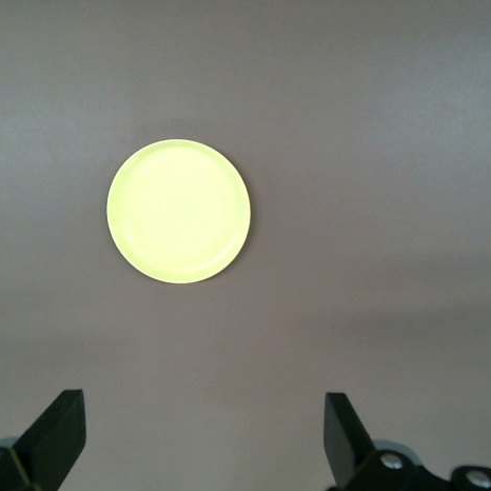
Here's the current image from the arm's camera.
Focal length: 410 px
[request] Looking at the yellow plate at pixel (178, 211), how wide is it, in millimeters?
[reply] 185 mm
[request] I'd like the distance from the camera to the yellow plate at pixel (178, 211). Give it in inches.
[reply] 21.0 in
